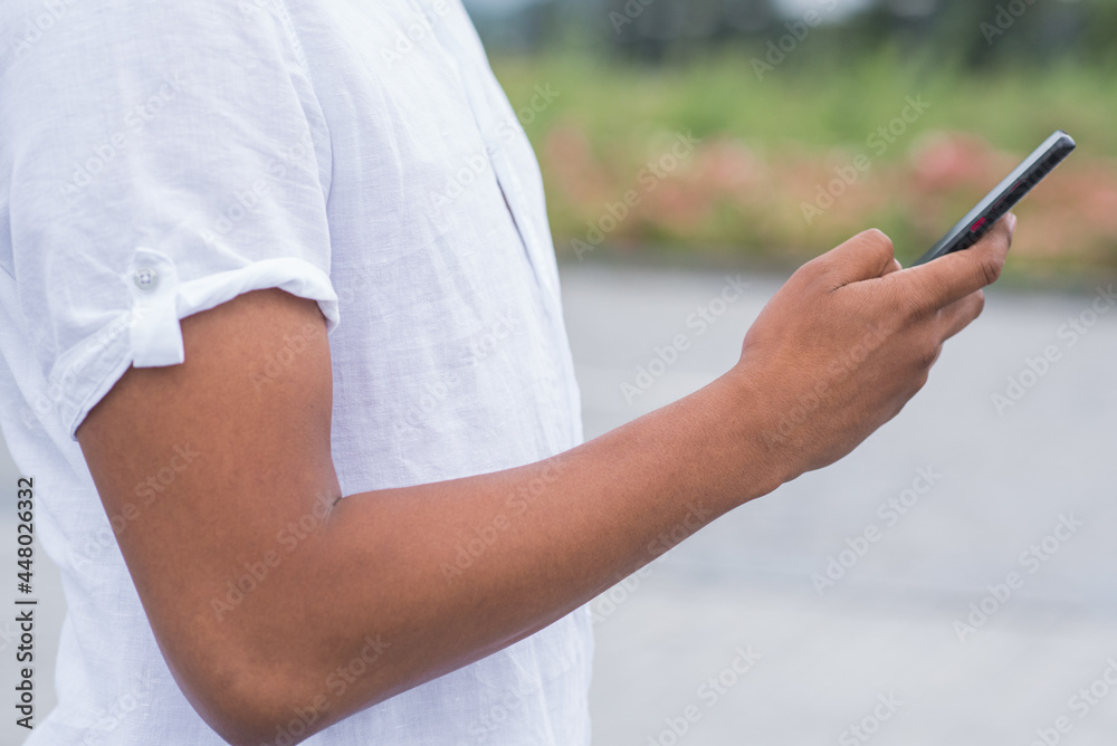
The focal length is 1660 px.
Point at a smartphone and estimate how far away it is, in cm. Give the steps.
Location: (1002, 197)
Endpoints: (913, 266), (1070, 136)
Size in pixels = √((1070 − 913)² + (266 − 136)²) = 204 px
True size ≈ 8.8 cm
Distance from the camera = focal length × true size ÷ size in pixels = 1660 × 8.8 ÷ 204 = 71.6 cm
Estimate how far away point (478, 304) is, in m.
0.66
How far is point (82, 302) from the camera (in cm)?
55.6
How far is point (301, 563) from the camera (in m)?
0.56
